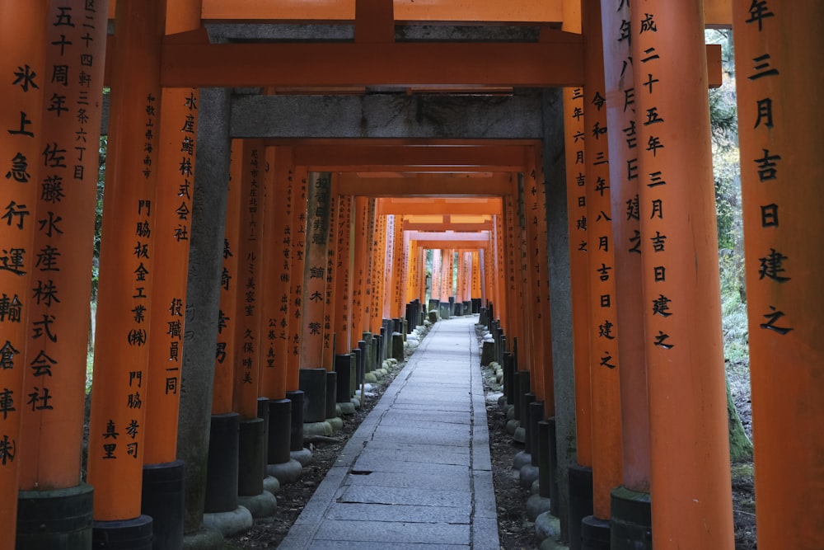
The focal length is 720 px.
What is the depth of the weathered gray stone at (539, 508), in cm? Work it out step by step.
Endpoints: (533, 494), (532, 521)
Real size: about 21.1 cm
Apparent size = sqrt((533 - 532)^2 + (521 - 494)^2) = 27 px
Depth = focal length * real size / apparent size = 720 * 21.1 / 27 = 562.7 cm
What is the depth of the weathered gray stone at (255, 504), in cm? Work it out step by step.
Endpoints: (238, 501), (276, 501)
Real size: about 31.2 cm
Apparent size = 276 - 238 = 38 px
Depth = focal length * real size / apparent size = 720 * 31.2 / 38 = 591.2 cm
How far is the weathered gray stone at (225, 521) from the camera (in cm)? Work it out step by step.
Endpoints: (205, 526), (252, 516)
Real size: about 35.5 cm
Apparent size = sqrt((252 - 205)^2 + (526 - 516)^2) = 48 px
Depth = focal length * real size / apparent size = 720 * 35.5 / 48 = 532.5 cm
